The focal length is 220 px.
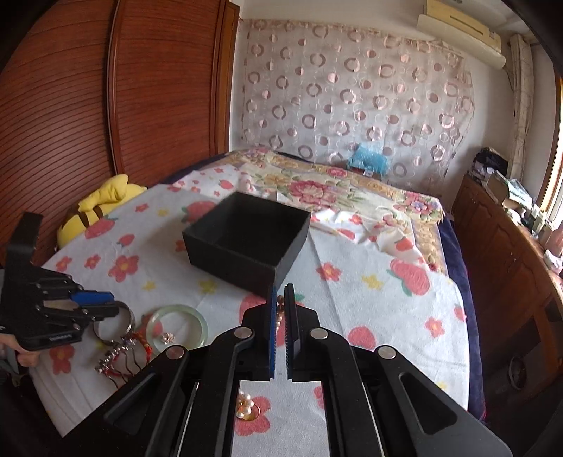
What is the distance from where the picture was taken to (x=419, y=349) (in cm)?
19.7

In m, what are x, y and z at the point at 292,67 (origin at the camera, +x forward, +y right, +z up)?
(1.586, 0.117, 1.604)

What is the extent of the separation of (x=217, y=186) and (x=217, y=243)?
73.7cm

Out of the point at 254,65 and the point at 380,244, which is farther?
the point at 254,65

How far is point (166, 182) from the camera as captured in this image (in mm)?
944

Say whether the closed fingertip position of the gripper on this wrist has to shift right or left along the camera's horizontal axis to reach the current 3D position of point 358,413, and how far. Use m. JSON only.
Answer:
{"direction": "right", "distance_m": 0.020}

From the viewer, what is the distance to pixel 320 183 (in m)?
1.210

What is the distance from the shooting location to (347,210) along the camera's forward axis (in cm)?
99.3

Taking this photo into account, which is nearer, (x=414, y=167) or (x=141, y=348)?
(x=141, y=348)

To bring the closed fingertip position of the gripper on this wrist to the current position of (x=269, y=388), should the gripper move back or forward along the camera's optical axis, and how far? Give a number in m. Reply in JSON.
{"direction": "forward", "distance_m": 0.038}

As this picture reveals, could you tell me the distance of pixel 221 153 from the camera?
1.405 m

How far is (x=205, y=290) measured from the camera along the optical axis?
0.251 metres

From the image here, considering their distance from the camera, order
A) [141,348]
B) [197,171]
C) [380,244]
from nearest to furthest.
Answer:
[141,348] < [380,244] < [197,171]

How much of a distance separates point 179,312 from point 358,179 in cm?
128.8

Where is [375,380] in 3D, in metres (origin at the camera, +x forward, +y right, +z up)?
(0.058, 0.033, -0.050)

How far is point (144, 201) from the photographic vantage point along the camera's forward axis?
403 mm

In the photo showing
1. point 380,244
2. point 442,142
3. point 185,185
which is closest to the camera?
point 380,244

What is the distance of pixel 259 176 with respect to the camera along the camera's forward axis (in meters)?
1.193

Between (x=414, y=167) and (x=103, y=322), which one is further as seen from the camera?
(x=414, y=167)

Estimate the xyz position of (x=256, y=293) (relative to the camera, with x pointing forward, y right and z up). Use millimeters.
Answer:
(251, -28, -67)

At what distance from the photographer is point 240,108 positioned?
2.013 m

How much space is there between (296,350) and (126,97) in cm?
105.6

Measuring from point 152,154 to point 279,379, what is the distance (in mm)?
1100

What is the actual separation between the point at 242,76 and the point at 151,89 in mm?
1483

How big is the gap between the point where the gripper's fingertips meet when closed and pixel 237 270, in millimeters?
120

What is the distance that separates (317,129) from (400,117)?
812 mm

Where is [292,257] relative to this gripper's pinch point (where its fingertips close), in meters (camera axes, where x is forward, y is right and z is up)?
(0.152, 0.015, 0.010)
